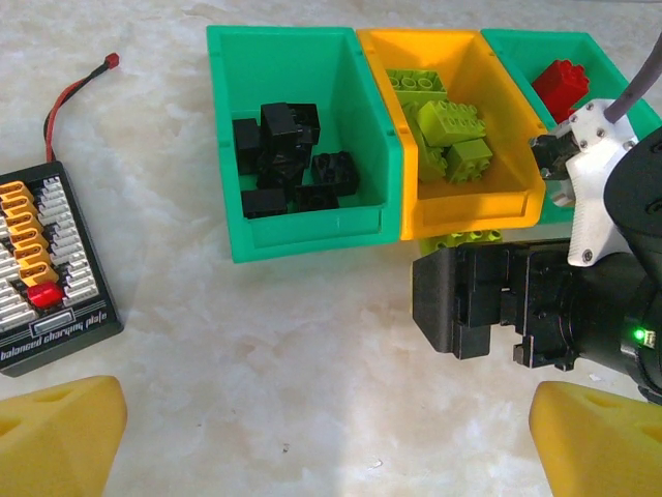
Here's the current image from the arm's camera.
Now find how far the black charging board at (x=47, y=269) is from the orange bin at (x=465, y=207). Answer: approximately 28.4 cm
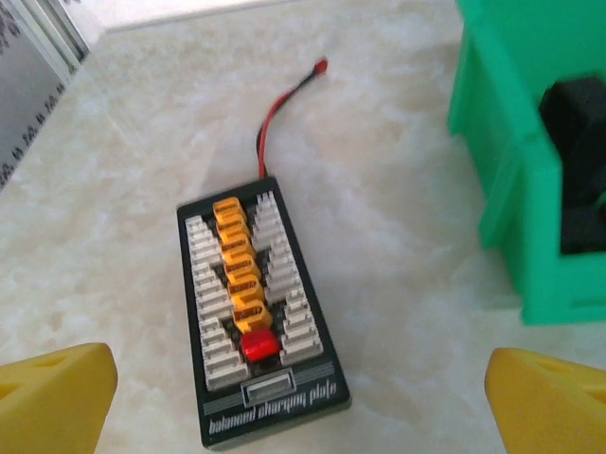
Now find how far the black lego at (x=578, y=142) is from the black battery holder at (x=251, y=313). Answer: approximately 17.2 cm
